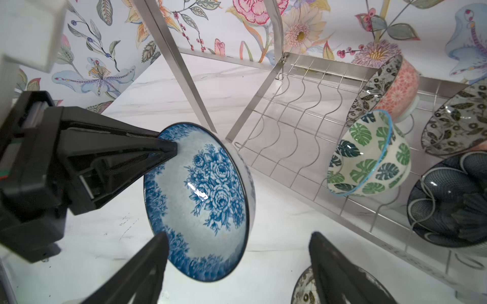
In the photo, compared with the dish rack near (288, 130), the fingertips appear lower.
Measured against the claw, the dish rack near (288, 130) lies right.
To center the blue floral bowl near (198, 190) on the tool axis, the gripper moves 41 mm left and 40 mm down.
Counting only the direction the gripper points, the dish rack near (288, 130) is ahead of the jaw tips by 291 mm.
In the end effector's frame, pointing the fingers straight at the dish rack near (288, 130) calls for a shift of 119 mm right and 58 mm down.
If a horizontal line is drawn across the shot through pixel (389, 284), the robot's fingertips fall above it.
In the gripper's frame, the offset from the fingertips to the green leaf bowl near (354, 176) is 189 mm right, 77 mm down and 155 mm forward.
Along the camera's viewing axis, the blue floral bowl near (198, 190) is 188 mm out.
